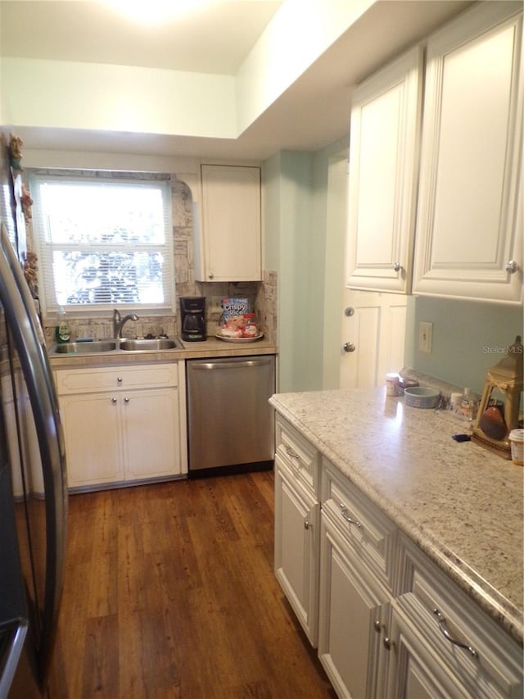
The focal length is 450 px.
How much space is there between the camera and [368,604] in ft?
3.97

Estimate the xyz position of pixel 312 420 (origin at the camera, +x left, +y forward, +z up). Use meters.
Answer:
(-0.18, 1.60, -0.25)

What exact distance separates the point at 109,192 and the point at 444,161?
2.59 metres

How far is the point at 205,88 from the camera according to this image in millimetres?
2541

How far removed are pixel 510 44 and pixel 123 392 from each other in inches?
100

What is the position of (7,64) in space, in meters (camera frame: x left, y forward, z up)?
(1.30, 2.30, 1.46)

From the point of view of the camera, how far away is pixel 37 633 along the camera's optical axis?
77 centimetres

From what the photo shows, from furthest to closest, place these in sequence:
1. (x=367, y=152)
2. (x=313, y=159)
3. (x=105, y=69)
1. (x=313, y=159)
2. (x=105, y=69)
3. (x=367, y=152)

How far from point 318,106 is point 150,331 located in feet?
6.62

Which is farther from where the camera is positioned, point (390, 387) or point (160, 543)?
point (160, 543)

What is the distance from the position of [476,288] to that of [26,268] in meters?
1.21

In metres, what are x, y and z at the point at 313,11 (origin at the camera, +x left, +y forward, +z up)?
(-0.18, 1.61, 1.21)

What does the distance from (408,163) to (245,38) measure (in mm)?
1241

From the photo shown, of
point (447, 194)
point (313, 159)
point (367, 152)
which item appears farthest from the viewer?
point (313, 159)

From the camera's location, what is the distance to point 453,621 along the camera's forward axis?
0.88 m

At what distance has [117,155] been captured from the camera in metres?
2.96

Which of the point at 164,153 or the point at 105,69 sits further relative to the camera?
the point at 164,153

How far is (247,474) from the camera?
10.5 ft

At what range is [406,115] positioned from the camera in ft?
4.76

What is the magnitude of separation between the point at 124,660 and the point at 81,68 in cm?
278

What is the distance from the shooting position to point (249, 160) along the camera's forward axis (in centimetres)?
316

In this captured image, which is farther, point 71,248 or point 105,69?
point 71,248

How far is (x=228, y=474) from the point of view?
321 centimetres
